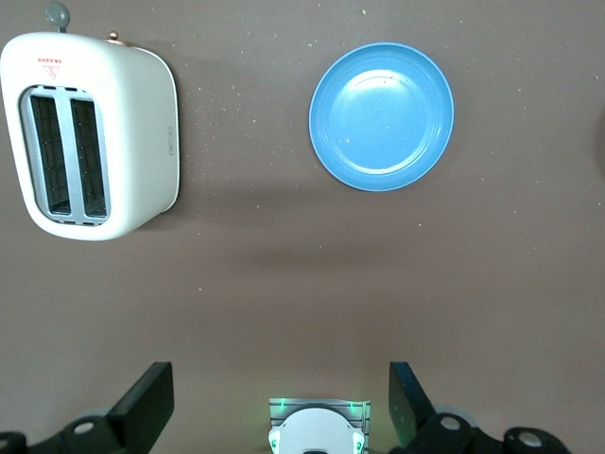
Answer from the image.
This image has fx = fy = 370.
Question: Does the camera see point 292,86 at a greater distance than point 496,270? True or false?
Answer: false

Question: Depth of point 349,49 from the viewer? Roughly is fine. Spell it out.
Answer: twenty inches

Question: Distance of point 292,86 relative to point 551,130? Roughly is fine. Spell it out.
Answer: fifteen inches

Question: If you stretched a string from point 51,160 straight to point 479,42, how long would it be? Roughly is fine. Spell it out.
Answer: twenty-two inches

Question: How far into the scene is point 51,160, counting from the camera? Roughly is fine. Spell it out.
Answer: seventeen inches

Question: Please estimate how far point 496,270 lies from point 178,31. Roughly is fine. Spell it out.
Answer: twenty-four inches

Question: is point 178,31 further away than 9 inches from cam
True or false?
Answer: true

